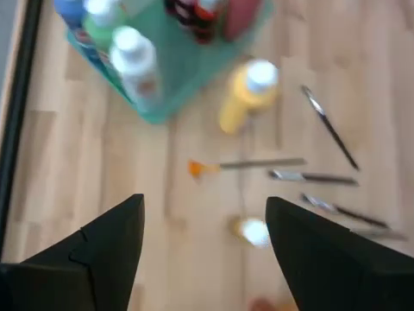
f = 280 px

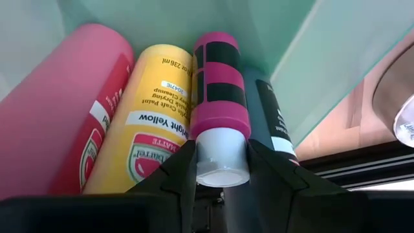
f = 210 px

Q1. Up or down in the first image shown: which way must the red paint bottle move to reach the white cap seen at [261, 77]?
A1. Down.

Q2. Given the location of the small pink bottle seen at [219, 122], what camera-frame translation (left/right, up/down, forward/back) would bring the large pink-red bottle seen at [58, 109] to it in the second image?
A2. Right 7.4cm, down 0.6cm, forward 0.6cm.

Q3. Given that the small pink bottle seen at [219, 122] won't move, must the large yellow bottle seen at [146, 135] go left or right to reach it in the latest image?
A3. Right.

